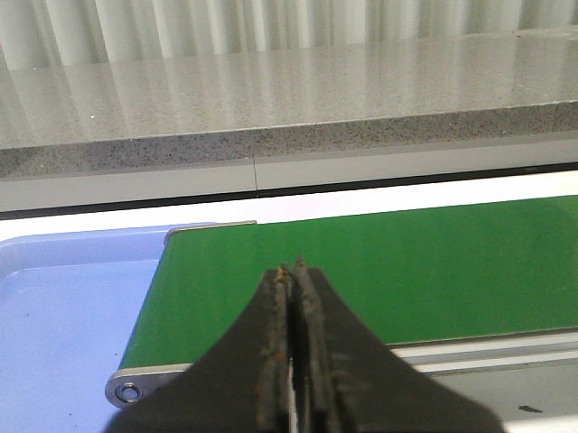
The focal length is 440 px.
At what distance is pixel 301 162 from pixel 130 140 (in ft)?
0.69

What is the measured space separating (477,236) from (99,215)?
450 millimetres

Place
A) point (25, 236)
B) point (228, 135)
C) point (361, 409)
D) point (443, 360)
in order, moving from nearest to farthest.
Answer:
1. point (361, 409)
2. point (443, 360)
3. point (25, 236)
4. point (228, 135)

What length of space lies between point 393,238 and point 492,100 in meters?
0.32

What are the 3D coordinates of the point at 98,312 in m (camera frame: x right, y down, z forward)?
(-0.169, 0.103, 0.396)

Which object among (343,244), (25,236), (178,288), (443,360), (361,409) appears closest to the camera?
(361,409)

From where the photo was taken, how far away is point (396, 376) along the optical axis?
0.223 ft

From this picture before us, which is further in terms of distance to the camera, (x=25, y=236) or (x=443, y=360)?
(x=25, y=236)

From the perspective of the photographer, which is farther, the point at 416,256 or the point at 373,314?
the point at 416,256

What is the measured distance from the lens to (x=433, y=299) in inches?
11.08

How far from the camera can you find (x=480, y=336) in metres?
0.25

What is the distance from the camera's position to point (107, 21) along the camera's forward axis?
97.8 cm

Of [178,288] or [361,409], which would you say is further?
[178,288]

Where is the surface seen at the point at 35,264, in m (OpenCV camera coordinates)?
(-0.263, 0.071, 0.463)

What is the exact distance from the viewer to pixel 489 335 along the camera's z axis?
0.827 ft

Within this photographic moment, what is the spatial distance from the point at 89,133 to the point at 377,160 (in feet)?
1.21

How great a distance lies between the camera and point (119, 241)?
0.46 metres

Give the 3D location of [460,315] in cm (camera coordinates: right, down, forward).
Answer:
(10.2, 7.1, 26.7)

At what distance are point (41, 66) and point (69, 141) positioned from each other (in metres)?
0.62

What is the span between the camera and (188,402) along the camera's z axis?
0.06 m

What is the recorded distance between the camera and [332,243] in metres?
0.35

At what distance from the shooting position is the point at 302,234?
36.1 centimetres

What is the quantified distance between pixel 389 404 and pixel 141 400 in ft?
0.11
